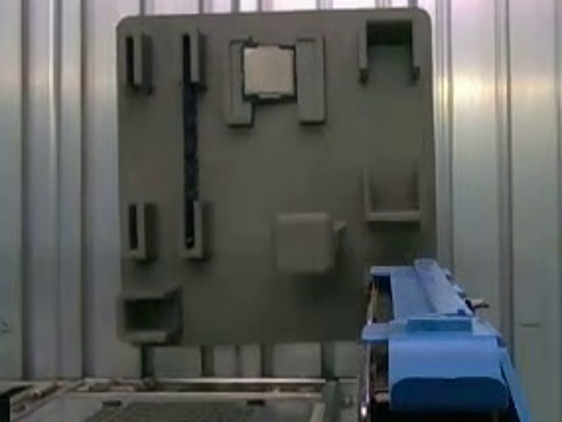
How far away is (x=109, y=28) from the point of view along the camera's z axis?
54.3cm

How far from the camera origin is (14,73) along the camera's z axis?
0.550 metres

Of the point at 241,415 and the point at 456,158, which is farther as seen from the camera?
the point at 456,158

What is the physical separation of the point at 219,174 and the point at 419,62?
0.492ft

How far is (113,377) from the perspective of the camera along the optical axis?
53.7 centimetres

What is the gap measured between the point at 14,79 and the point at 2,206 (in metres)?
0.085

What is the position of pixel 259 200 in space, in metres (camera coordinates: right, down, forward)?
(-0.013, -0.007, 0.522)

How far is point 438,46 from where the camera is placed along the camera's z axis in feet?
1.695

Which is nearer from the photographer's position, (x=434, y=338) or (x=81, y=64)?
(x=434, y=338)

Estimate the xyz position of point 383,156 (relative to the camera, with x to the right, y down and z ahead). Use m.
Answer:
(0.068, -0.036, 0.512)

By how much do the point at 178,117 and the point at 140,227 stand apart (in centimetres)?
7.7

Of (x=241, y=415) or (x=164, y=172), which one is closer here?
(x=241, y=415)

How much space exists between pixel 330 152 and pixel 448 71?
0.317 feet

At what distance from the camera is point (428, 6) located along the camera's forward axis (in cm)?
51.8

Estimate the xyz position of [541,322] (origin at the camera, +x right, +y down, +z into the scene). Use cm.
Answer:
(17.3, 7.4, 50.6)

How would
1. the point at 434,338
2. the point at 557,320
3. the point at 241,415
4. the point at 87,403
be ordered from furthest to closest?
the point at 557,320, the point at 87,403, the point at 241,415, the point at 434,338

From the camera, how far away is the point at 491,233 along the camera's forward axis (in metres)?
0.511

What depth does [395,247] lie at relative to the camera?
0.511 metres

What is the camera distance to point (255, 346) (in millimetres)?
528

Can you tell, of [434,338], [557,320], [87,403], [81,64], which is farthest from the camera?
[81,64]

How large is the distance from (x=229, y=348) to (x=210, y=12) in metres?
0.225

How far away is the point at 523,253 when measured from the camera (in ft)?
1.666

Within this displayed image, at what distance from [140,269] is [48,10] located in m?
0.186
